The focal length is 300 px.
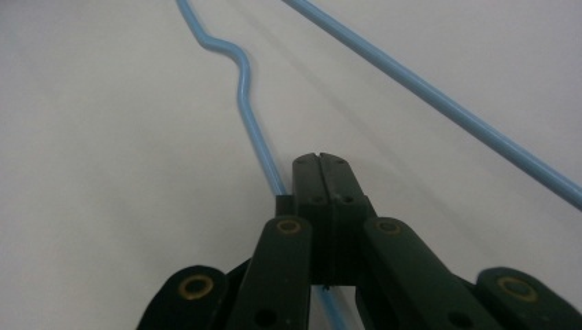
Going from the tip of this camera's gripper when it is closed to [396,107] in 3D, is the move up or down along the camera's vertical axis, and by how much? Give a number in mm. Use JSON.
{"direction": "up", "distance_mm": 28}

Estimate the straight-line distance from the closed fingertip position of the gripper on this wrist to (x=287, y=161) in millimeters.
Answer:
13

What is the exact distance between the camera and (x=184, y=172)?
121mm

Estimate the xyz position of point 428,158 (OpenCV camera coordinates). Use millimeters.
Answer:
(51, -2, 110)

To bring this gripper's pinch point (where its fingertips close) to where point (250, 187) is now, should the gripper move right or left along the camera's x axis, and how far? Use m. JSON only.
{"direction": "left", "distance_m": 0.024}

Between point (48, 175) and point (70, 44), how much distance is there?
0.063m

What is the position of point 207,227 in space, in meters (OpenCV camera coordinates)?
(-0.032, 0.024, 0.115)

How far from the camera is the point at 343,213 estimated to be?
73 mm

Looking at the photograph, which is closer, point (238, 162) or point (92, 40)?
point (238, 162)

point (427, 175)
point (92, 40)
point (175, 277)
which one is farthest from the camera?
point (92, 40)

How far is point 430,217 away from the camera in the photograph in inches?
4.18

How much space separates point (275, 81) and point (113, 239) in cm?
9.2

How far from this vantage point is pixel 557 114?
0.108 m

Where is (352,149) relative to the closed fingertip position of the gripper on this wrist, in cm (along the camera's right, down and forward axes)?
(1.5, -1.2, 0.2)

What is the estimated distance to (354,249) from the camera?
7.3 cm

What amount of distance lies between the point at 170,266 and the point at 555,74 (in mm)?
162

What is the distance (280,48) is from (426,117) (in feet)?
0.216

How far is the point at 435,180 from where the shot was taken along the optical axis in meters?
0.108

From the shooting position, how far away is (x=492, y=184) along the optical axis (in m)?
0.106

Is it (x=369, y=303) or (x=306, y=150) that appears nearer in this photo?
(x=369, y=303)

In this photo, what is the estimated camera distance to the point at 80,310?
0.377 ft

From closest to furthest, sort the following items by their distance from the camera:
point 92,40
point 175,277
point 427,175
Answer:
point 175,277, point 427,175, point 92,40

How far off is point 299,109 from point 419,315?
0.294 ft

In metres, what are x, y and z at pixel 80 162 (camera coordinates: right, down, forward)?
(-0.091, -0.001, 0.128)

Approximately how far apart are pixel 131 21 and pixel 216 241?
0.111 metres

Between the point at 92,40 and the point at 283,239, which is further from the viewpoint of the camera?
the point at 92,40

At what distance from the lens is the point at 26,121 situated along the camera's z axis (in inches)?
5.34
